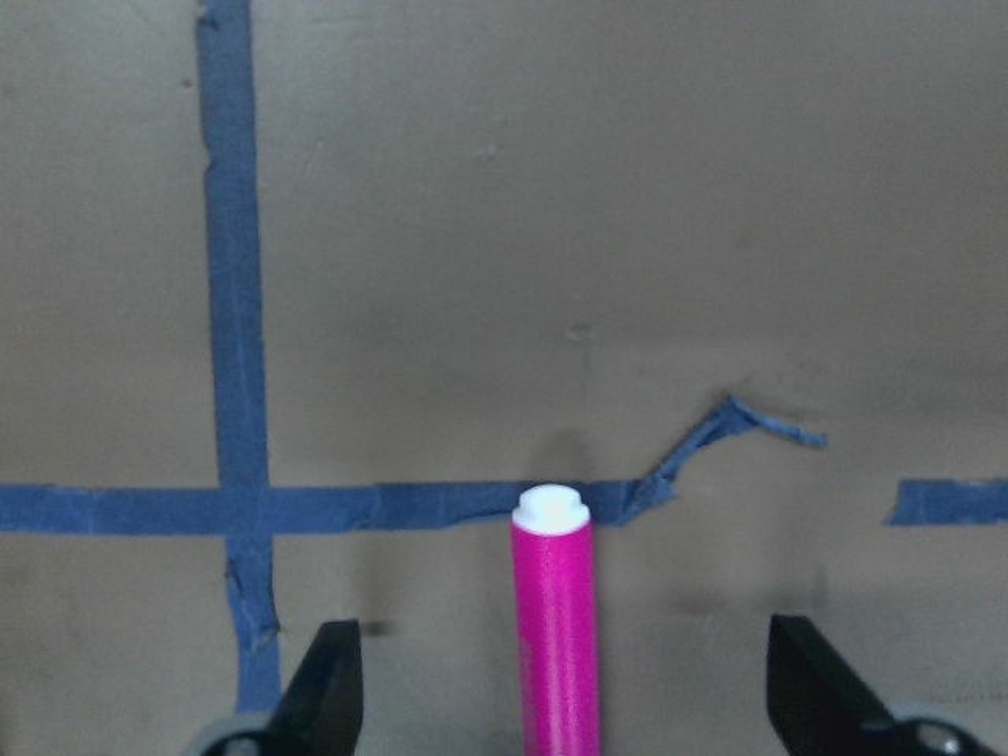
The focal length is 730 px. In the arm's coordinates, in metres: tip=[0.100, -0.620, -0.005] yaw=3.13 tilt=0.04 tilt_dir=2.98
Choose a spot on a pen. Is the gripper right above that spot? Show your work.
Pen: at (553, 632)
Spot straight below the gripper: (562, 646)
Offset right in the picture ≈ -0.003 m
Offset up in the picture ≈ 0.011 m
Picture right, in the arm's axes = (cos(yaw), sin(yaw)) = (cos(3.13), sin(3.13)) = (-1.000, 0.012)
Picture up, in the arm's axes = (-sin(yaw), cos(yaw)) = (-0.012, -1.000)
Move = offset right × picture right + offset up × picture up = -0.003 × (-1.000, 0.012) + 0.011 × (-0.012, -1.000) = (0.003, -0.011) m
New position = tip + move = (0.100, -0.620) + (0.003, -0.011) = (0.103, -0.631) m
Length of the move = √(0.003² + (-0.011)²) = 0.011 m
Lined up (within 0.02 m)? 0.011 < 0.02, so yes
